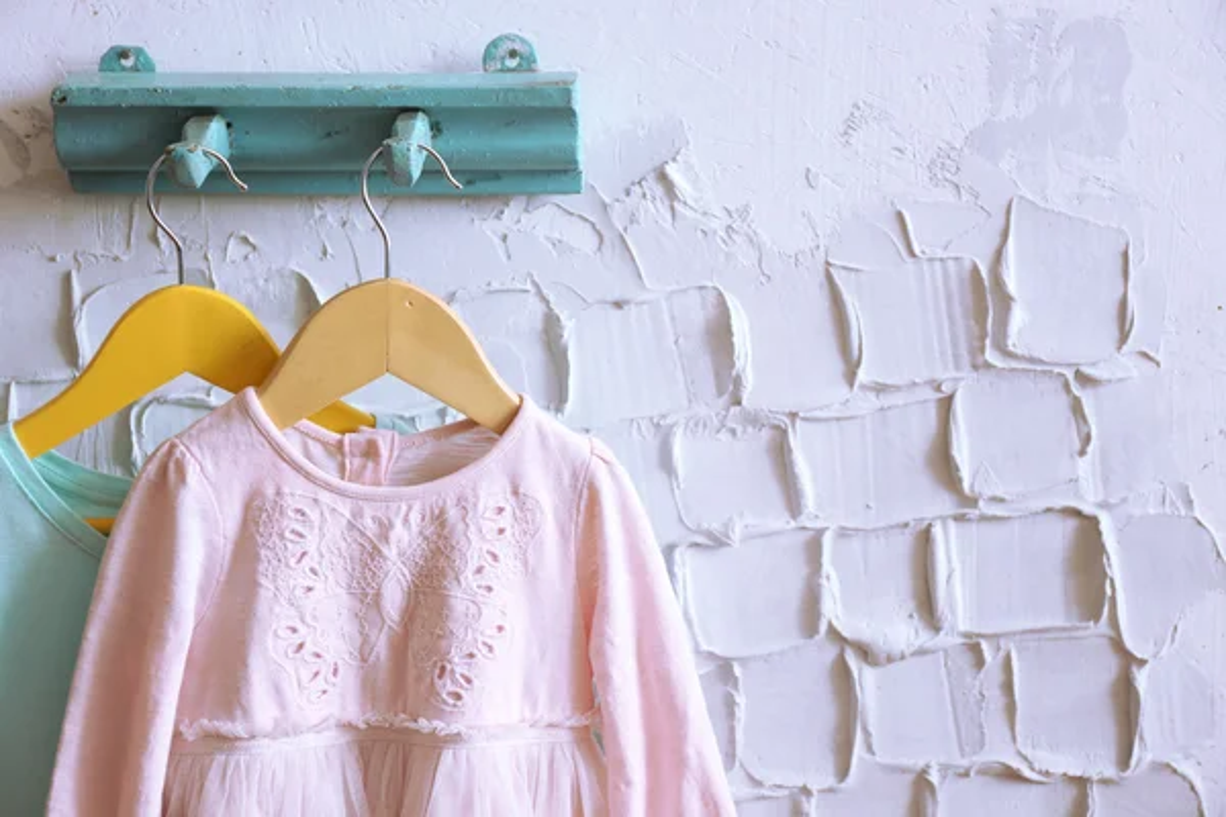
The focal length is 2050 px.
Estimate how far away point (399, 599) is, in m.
1.216
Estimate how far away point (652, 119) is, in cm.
136.7
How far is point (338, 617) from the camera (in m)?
1.210
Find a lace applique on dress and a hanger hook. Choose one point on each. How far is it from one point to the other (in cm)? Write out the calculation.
Lace applique on dress: pixel (393, 585), depth ≈ 121.4 cm
Hanger hook: pixel (154, 207), depth ≈ 131.6 cm
Offset in the image plane ≈ 28.5 cm
Depth offset = 131.6 - 121.4 = 10.2 cm
Distance = sqrt(offset in the image plane^2 + depth offset^2) = sqrt(28.5^2 + 10.2^2) = 30.3 cm
